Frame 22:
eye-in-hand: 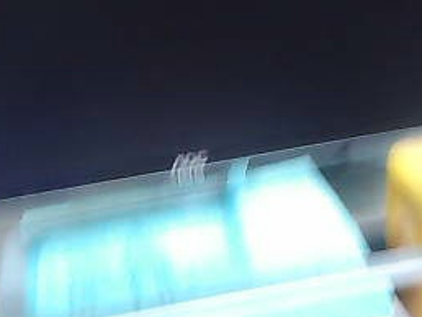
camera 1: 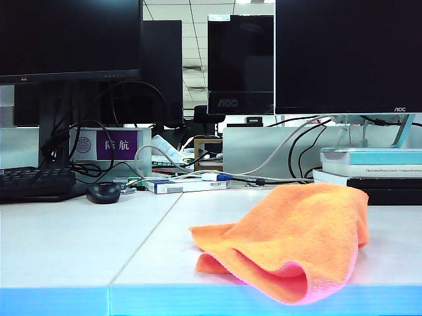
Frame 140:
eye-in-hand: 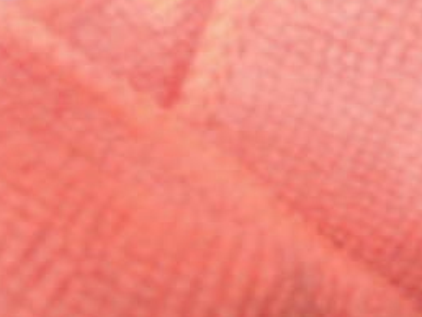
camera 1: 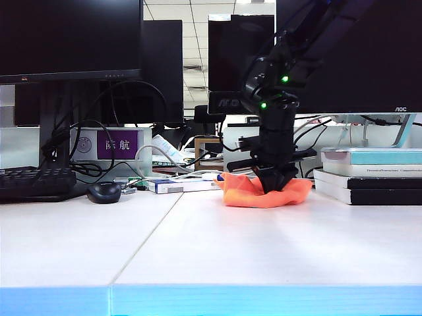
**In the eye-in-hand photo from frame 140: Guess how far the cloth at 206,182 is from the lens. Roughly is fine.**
Estimated at 9 centimetres.

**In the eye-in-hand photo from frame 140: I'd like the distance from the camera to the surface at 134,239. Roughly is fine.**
About 8 centimetres from the camera.

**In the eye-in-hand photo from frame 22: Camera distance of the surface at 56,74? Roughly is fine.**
45 centimetres, roughly.

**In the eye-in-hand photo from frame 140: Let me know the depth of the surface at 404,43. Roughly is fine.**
The surface at 404,43 sits about 10 centimetres away.

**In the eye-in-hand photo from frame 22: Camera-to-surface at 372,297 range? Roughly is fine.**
Roughly 51 centimetres from the viewpoint.

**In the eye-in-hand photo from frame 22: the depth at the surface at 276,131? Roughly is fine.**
50 centimetres or so.

